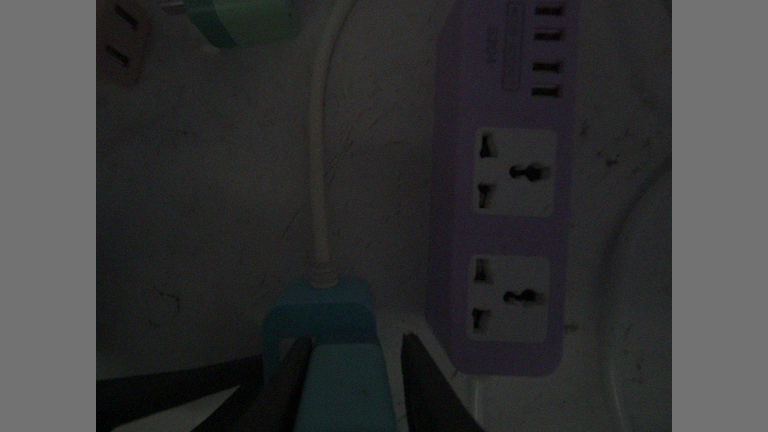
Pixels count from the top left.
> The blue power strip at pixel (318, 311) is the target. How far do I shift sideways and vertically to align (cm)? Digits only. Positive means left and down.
[1.4, -0.6]
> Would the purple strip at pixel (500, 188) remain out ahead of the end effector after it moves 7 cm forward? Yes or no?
no
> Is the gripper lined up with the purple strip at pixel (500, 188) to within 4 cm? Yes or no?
no
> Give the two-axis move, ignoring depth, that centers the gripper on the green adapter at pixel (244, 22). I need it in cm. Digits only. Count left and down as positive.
[4.9, -10.9]
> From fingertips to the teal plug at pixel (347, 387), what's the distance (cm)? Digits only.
2.5
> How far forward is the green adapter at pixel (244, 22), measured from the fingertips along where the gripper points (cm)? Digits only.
7.6
